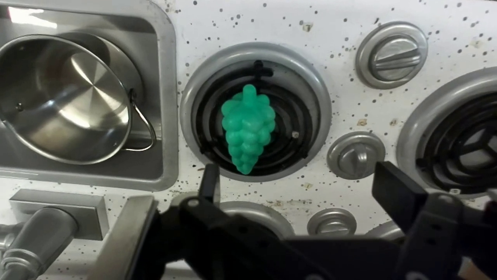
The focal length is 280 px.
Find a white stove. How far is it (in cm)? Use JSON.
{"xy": [320, 28], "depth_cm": 22.3}
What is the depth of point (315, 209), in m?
0.31
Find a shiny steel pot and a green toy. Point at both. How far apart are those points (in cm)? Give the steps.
Shiny steel pot: at (71, 86), depth ≈ 30.1 cm
Green toy: at (249, 115), depth ≈ 20.7 cm
Difference in the image plane ≈ 19.1 cm
Depth difference = 30.1 - 20.7 = 9.4 cm
Straight-line distance = √(difference in the image plane² + depth difference²) = √(19.1² + 9.4²) = 21.3 cm
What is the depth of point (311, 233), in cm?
32.5
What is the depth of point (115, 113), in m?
0.30
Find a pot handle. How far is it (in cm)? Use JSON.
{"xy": [133, 104], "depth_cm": 27.6}
